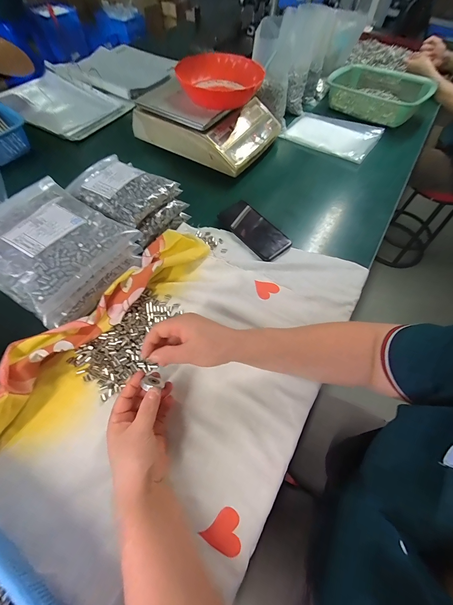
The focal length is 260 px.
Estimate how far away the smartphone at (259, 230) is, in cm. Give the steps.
Edges: (225, 208), (280, 254)
Real size across the view ≈ 15.2 cm
Size in pixels = √((280 − 225)² + (254 − 208)²) = 72 px
Distance from the camera = focal length × real size ÷ size in pixels = 260 × 15.2 ÷ 72 = 54.9 cm
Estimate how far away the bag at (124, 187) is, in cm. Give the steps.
Edges: (66, 187), (181, 192)
Real size across the view ≈ 21.8 cm
Size in pixels = √((181 − 66)² + (192 − 187)²) = 115 px
Distance from the camera = focal length × real size ÷ size in pixels = 260 × 21.8 ÷ 115 = 49.3 cm
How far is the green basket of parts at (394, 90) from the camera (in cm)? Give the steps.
Edges: (328, 77), (433, 95)
Real size across the view ≈ 34.4 cm
Size in pixels = √((433 − 328)² + (95 − 77)²) = 107 px
Distance from the camera = focal length × real size ÷ size in pixels = 260 × 34.4 ÷ 107 = 83.6 cm
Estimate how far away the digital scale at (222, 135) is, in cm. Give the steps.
Edges: (141, 96), (268, 148)
Real size across the view ≈ 36.5 cm
Size in pixels = √((268 − 141)² + (148 − 96)²) = 137 px
Distance from the camera = focal length × real size ÷ size in pixels = 260 × 36.5 ÷ 137 = 69.3 cm
